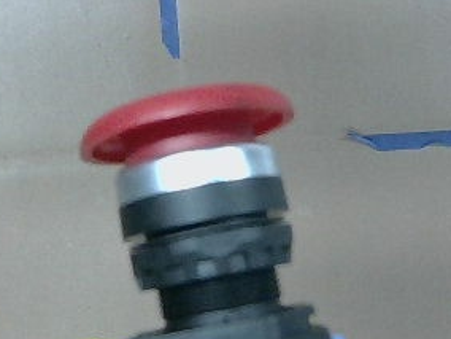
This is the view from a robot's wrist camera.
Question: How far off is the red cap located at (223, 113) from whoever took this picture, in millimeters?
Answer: In this image, the depth of the red cap located at (223, 113) is roughly 120 mm.

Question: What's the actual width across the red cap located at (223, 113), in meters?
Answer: The width across the red cap located at (223, 113) works out to 0.01 m.

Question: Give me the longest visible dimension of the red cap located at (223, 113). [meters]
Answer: The estimate for the length of the red cap located at (223, 113) is 0.04 m.

